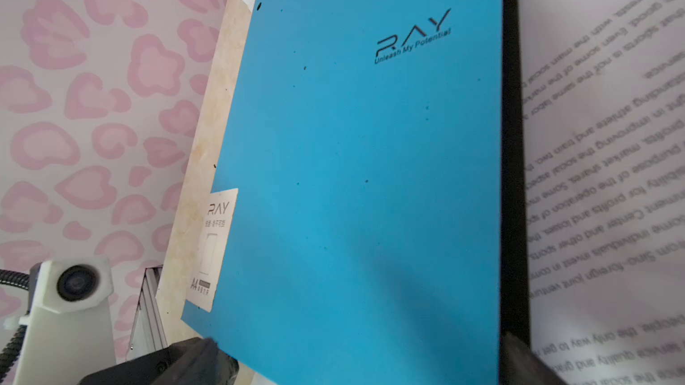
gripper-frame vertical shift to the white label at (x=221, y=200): Down 1 in
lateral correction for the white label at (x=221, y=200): Left 4 in
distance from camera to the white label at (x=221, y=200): 9 in
